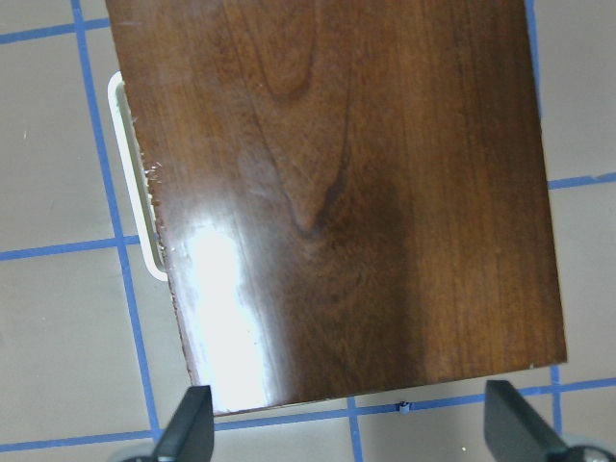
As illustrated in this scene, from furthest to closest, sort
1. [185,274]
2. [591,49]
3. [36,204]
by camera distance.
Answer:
[36,204] → [591,49] → [185,274]

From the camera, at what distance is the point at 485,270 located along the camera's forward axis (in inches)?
11.70

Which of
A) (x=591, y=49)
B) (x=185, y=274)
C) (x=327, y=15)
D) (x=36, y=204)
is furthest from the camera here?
(x=36, y=204)

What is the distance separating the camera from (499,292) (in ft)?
0.980

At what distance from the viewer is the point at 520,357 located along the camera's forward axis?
30.4 cm

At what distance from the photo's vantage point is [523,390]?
527 mm

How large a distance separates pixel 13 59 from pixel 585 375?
2.457 ft

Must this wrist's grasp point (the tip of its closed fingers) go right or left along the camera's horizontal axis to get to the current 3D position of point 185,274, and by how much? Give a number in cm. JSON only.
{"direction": "left", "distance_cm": 9.7}

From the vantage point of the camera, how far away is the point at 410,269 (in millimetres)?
298

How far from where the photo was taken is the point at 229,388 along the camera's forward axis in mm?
310

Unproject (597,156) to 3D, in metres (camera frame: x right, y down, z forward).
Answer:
(0.317, -0.085, 0.492)

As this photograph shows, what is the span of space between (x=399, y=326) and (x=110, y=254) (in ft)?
1.204

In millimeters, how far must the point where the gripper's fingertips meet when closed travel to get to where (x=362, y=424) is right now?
418

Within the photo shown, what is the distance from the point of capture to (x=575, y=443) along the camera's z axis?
533 mm

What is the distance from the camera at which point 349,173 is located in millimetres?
291

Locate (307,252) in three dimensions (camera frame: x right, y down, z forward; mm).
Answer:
(-2, 13, 298)

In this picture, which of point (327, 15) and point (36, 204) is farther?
point (36, 204)

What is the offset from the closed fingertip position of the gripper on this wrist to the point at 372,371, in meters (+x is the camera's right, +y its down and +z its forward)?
(0.031, 0.038, 0.148)

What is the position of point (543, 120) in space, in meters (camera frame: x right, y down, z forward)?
(0.255, -0.123, 0.488)

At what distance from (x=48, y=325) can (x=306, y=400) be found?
0.381 m

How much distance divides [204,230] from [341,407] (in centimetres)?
33.7

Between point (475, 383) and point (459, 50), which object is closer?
point (459, 50)

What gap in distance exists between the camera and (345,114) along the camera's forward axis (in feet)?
0.941

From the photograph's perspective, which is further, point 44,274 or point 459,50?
point 44,274

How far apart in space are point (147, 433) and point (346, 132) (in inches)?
18.18

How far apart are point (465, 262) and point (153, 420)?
0.437m

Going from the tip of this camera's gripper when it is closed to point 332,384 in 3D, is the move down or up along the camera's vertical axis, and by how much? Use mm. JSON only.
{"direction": "down", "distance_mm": 48}
